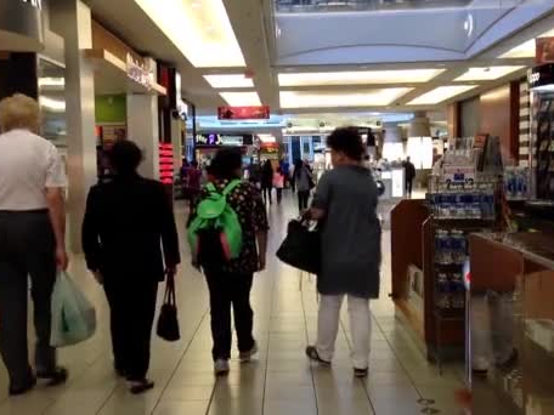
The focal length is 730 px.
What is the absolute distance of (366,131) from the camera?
17.0 m

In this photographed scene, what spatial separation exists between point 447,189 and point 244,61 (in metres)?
10.7

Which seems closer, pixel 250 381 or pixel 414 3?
pixel 250 381

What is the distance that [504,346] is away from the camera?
9.43 ft

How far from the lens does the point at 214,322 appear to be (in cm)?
431

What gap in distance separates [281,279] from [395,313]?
2.14m

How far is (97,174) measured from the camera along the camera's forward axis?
11.8 m

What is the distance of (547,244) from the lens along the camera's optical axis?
2.64 m

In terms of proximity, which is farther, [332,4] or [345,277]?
[332,4]

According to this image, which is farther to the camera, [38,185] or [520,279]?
[38,185]

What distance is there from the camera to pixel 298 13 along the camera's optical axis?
1368 centimetres

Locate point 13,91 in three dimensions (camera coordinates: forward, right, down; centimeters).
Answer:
(876, -318, -140)

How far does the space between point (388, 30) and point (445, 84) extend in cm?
526

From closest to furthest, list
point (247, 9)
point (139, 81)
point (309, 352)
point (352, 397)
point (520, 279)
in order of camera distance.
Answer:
point (520, 279), point (352, 397), point (309, 352), point (247, 9), point (139, 81)

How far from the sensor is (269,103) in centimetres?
2416

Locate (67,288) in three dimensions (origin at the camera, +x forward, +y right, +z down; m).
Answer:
(3.88, -1.12, 0.43)

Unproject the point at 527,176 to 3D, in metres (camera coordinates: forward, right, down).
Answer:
(4.92, 1.67, -0.21)

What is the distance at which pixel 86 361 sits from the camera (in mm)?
4610

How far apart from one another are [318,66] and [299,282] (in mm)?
8114

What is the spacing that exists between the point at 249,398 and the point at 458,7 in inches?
455

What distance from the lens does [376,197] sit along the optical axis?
14.0 feet

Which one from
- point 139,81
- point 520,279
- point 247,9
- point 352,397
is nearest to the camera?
point 520,279

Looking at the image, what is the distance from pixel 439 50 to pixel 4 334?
12.0m
